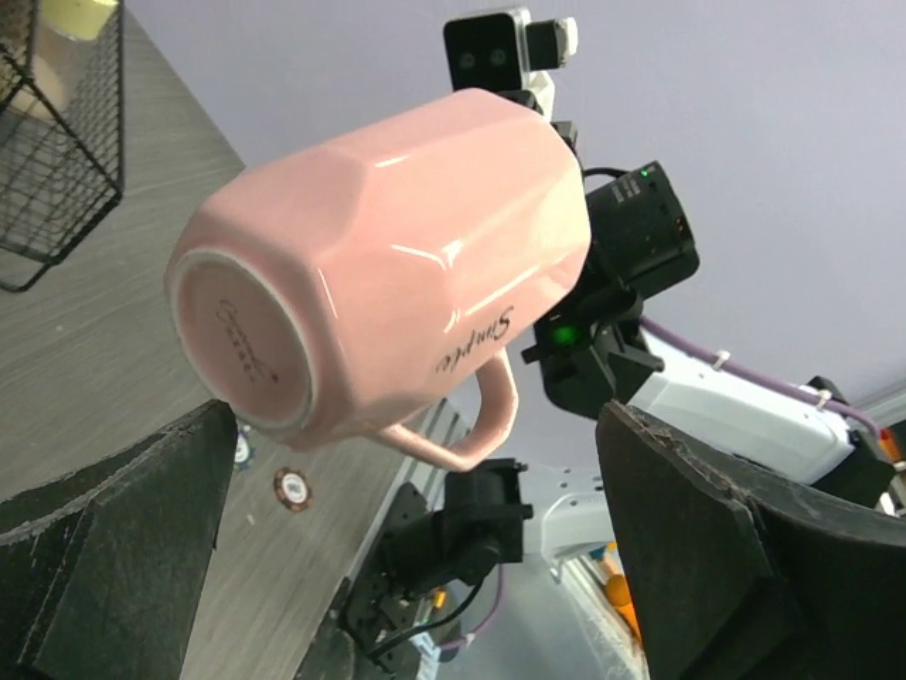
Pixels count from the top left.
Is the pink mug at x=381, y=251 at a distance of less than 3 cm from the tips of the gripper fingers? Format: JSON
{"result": false}
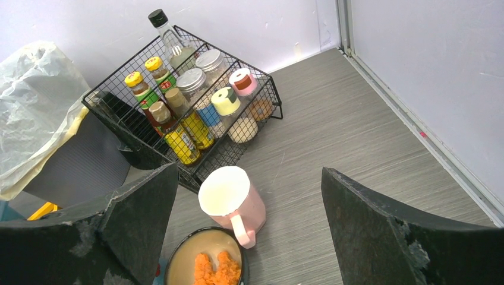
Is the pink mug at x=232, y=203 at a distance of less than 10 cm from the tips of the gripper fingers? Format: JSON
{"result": false}
